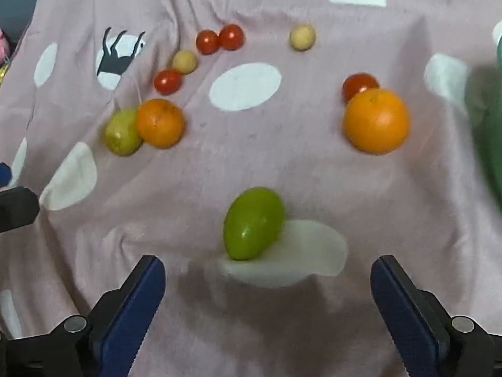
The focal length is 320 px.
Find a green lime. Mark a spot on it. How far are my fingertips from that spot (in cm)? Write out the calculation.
Where the fingertips would meet: pixel (270, 261), depth ≈ 12.9 cm
Green lime: pixel (253, 224), depth ≈ 17.2 cm
Forward = object depth - fingertip depth = 17.2 - 12.9 = 4.3 cm
Right of the fingertips ≈ -0.9 cm
Down from the fingertips ≈ -0.9 cm
Total distance = √(forward² + right² + down²) = √(4.3² + (-0.9)² + (-0.9)²) = 4.5 cm
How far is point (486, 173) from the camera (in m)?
0.180
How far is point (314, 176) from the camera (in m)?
0.218
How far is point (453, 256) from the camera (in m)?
0.134
